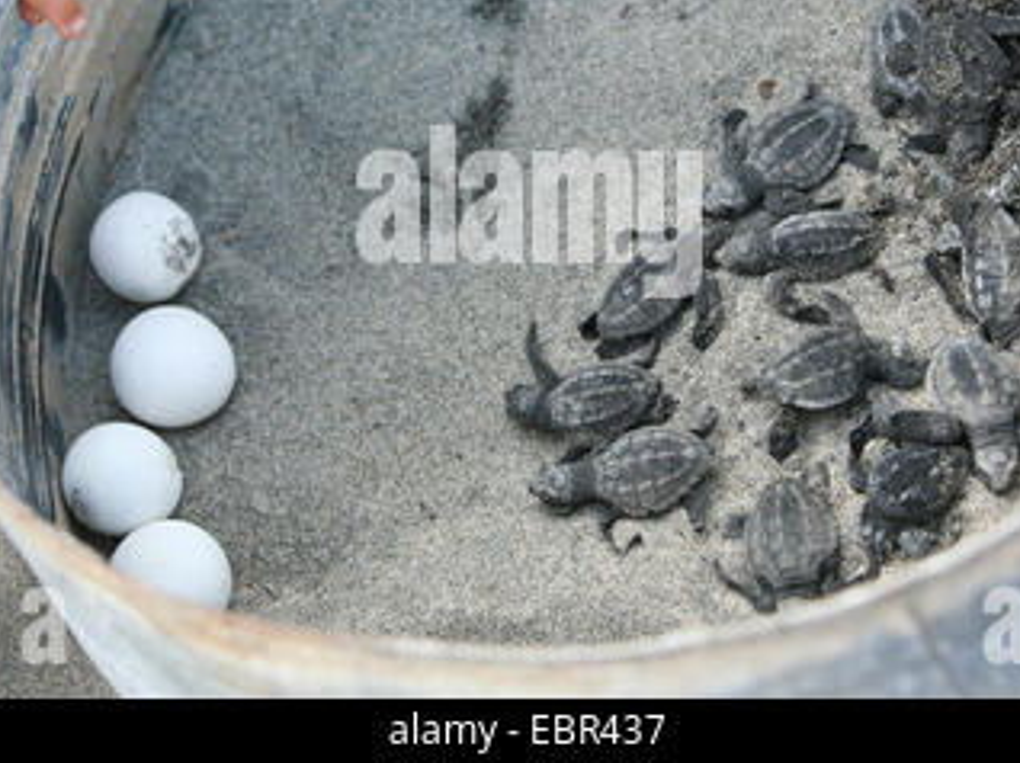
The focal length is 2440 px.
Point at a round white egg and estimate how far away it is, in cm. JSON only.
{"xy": [171, 367], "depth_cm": 75.8}
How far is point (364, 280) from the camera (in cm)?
80.6
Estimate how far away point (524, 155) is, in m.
0.82
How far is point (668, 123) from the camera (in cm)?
82.2
